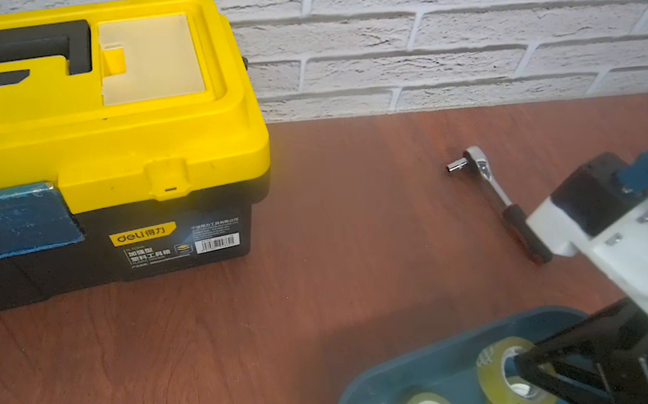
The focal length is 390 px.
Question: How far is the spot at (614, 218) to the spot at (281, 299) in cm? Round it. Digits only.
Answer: 26

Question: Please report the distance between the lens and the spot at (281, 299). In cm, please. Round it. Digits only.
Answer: 38

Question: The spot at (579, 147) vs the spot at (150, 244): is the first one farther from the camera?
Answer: yes

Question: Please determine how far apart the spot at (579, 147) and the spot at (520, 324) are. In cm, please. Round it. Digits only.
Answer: 32

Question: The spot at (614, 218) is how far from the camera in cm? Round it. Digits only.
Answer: 23

